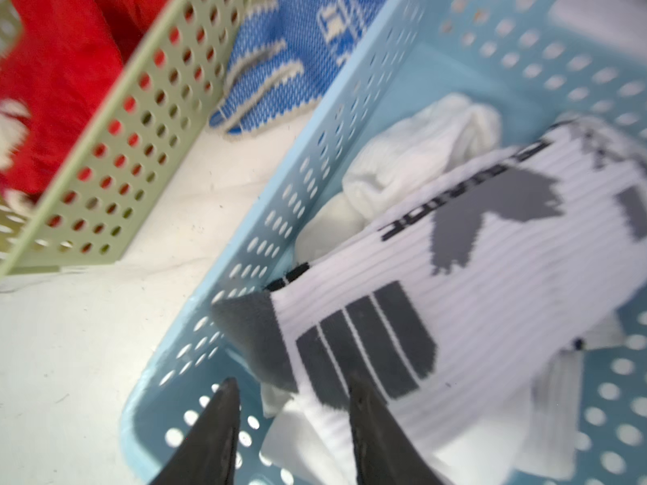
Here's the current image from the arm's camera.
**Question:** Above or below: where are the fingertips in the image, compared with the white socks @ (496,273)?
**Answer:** below

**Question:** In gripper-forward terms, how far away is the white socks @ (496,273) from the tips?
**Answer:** around 3.5 centimeters

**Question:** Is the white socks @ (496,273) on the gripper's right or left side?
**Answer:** right

